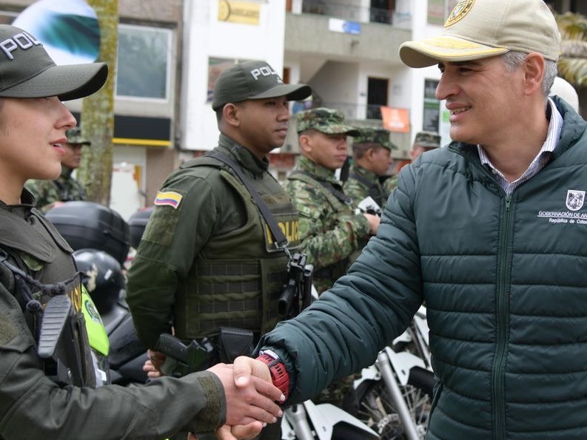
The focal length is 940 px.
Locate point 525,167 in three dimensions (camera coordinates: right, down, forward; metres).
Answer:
(0.59, -0.13, 2.36)

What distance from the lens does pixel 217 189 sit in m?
3.67

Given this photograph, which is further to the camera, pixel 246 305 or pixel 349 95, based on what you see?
pixel 349 95

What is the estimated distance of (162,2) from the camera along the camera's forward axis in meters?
25.4

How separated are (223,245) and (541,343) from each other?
168cm

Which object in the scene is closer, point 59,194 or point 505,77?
point 505,77

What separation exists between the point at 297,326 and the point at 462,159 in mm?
630

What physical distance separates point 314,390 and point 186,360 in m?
0.73

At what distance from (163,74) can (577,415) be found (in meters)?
24.1

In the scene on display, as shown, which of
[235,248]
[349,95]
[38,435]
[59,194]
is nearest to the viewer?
[38,435]

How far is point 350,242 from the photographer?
4.87 metres

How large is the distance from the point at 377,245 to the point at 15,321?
3.20 feet

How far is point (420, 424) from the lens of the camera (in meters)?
5.76

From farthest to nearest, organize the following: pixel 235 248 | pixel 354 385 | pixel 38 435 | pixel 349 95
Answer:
pixel 349 95, pixel 354 385, pixel 235 248, pixel 38 435

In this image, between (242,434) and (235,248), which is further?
(235,248)

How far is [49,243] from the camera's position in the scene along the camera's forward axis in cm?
242

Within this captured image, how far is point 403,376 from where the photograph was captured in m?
5.43

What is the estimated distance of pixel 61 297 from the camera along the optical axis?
7.20ft

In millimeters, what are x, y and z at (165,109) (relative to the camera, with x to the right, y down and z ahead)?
(-3415, -2985, 25400)

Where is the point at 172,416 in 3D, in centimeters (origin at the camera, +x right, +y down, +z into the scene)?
(-28, 46, 224)

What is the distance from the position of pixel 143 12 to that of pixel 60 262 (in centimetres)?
2368

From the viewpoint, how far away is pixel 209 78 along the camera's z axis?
1017 inches

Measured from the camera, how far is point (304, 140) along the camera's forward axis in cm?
546
